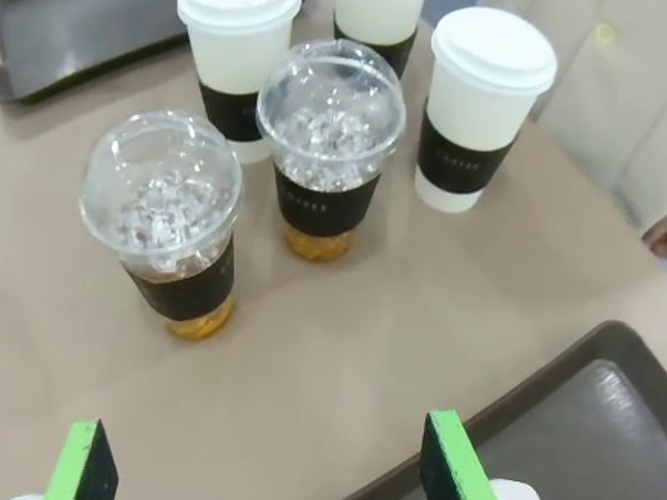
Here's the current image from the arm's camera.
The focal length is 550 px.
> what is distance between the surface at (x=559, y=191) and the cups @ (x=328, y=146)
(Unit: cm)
29.1
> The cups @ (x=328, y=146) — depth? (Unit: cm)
31.4
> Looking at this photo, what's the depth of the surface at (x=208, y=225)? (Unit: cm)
27.8
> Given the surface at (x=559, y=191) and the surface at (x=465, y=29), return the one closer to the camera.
surface at (x=465, y=29)
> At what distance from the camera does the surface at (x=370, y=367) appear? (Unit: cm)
39.9
